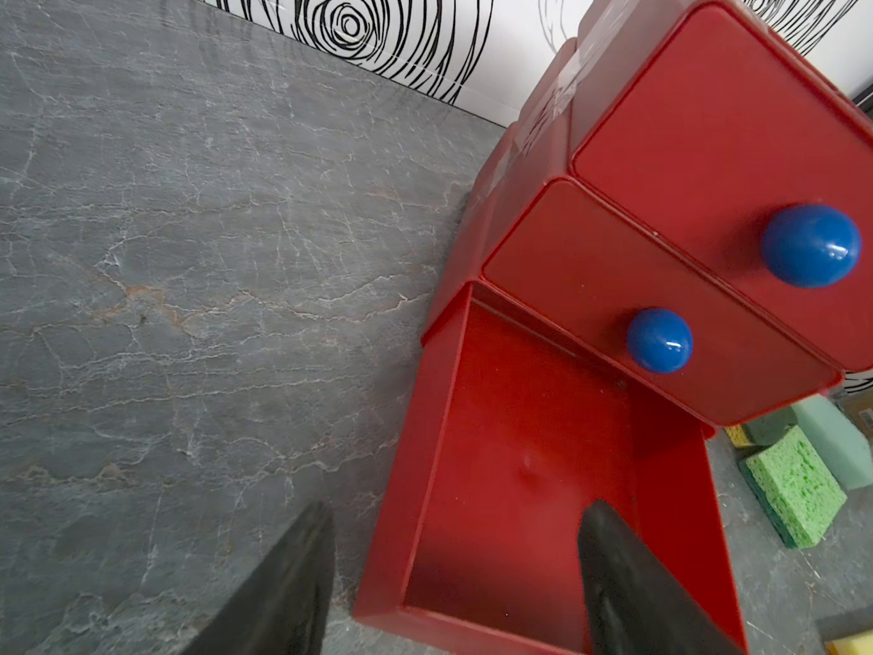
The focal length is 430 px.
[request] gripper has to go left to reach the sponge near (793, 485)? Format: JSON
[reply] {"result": false}
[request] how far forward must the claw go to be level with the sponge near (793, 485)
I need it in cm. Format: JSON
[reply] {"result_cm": 19.9}
